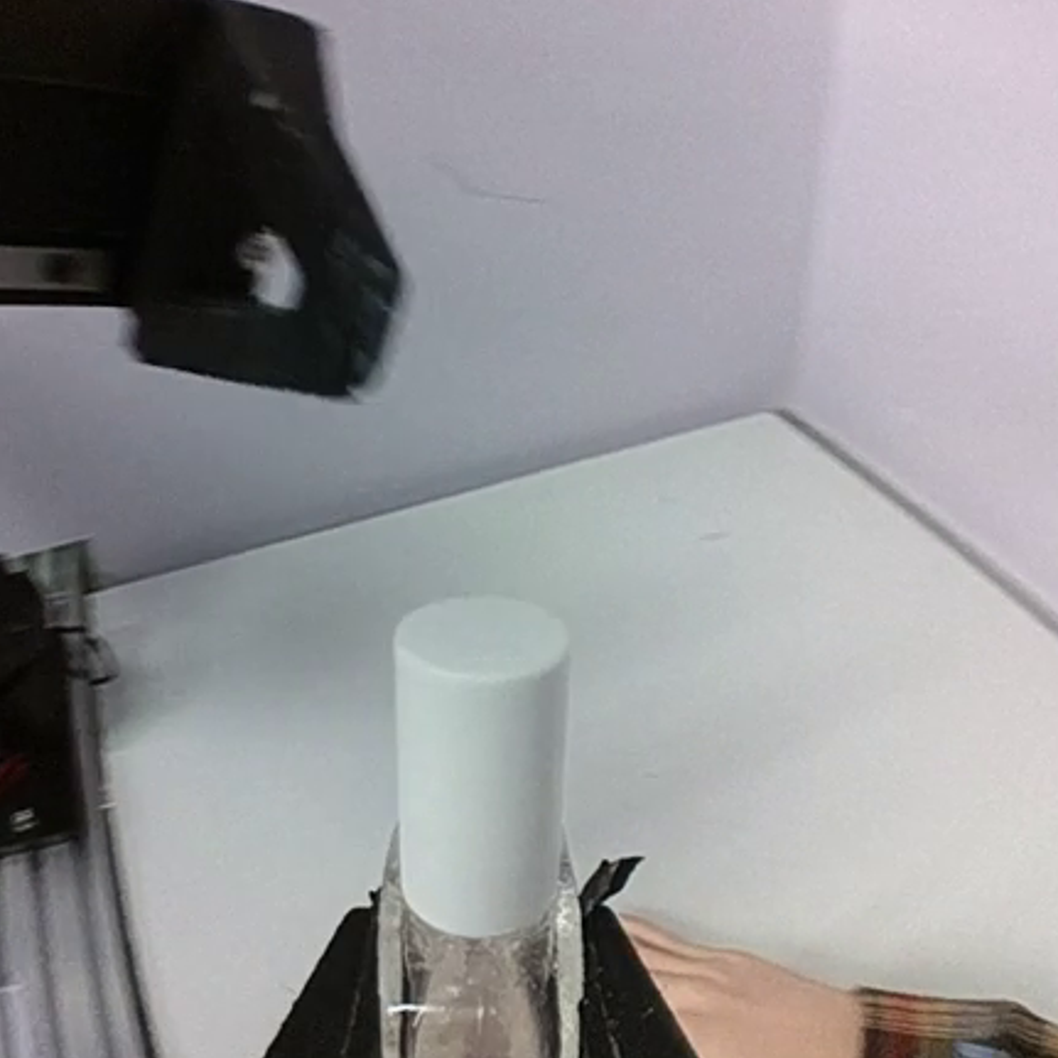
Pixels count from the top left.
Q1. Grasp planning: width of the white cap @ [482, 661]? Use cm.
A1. 1.4

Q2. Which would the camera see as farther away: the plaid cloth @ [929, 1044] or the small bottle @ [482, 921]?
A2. plaid cloth

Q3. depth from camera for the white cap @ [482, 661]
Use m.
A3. 0.066

